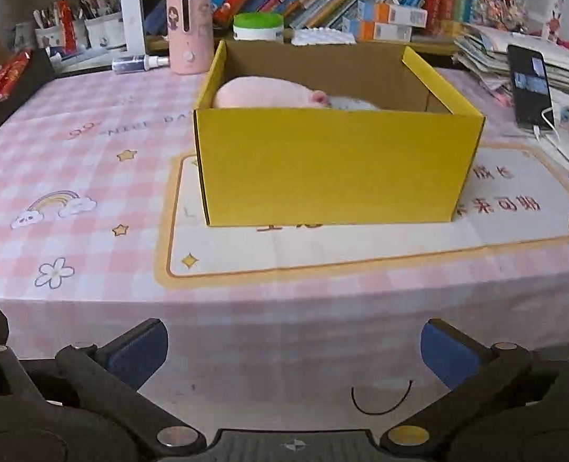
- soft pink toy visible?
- yes
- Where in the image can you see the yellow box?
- (337, 163)
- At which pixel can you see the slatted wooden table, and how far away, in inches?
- not in the image
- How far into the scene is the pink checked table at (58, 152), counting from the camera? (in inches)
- 18.6 in
